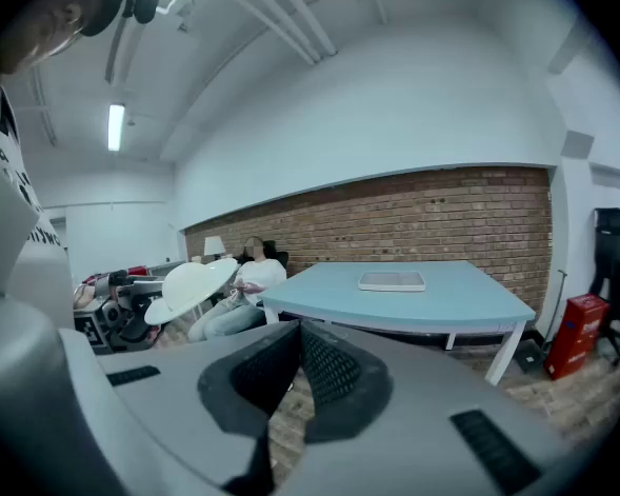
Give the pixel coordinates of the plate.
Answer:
[190, 286]

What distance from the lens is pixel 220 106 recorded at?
64.74 inches

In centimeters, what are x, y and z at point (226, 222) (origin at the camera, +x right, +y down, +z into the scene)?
(-121.4, -36.4, 213.4)

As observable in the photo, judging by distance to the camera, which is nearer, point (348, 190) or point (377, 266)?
point (377, 266)

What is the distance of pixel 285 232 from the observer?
165.4 centimetres

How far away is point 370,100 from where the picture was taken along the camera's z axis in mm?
930

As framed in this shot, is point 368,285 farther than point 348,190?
No

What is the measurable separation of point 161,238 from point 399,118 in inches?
168.79

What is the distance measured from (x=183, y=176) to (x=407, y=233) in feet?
12.498

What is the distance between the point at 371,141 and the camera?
100.8 cm

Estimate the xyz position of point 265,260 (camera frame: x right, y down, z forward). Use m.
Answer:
(-0.395, 0.115, 1.389)

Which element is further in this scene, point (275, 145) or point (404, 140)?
point (275, 145)

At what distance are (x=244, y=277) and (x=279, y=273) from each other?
298 mm

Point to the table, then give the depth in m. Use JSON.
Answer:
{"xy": [440, 298], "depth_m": 0.536}

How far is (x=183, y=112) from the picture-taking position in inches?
58.85

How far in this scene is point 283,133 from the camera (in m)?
1.331

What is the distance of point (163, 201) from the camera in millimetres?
2641

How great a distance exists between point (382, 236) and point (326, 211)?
528mm

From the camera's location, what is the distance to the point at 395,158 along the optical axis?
0.960 meters
